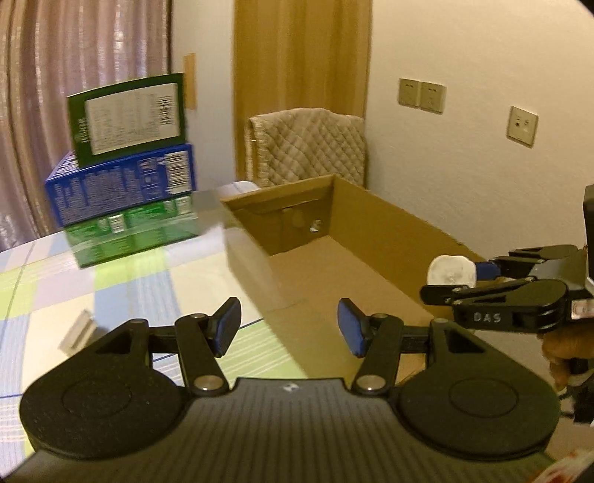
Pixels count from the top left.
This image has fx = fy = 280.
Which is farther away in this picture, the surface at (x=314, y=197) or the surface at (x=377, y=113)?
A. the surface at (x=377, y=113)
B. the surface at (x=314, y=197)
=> A.
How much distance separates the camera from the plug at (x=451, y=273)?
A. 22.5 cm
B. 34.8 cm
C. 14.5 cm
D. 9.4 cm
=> A.
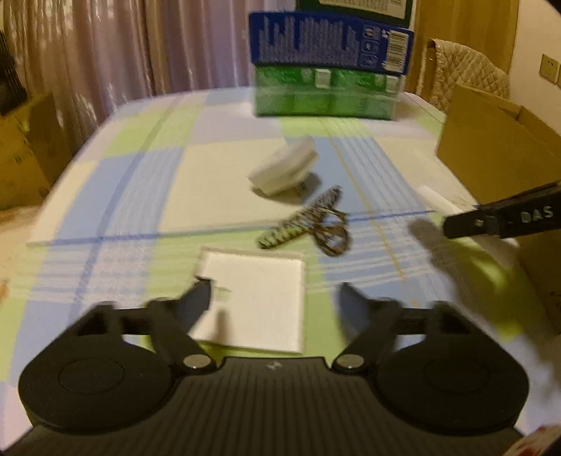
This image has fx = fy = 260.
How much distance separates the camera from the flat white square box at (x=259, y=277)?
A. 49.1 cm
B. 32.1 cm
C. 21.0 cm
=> C.
